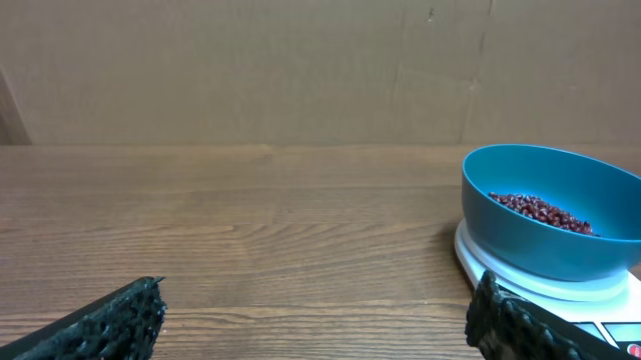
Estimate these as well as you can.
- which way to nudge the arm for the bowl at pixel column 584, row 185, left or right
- Right
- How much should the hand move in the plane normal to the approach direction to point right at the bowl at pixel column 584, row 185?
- Right: 28.0cm / down: 8.3cm
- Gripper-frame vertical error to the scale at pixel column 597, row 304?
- Down: 14.2cm
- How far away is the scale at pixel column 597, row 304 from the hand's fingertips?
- 30.2cm
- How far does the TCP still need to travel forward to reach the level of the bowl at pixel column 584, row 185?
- 23.6cm
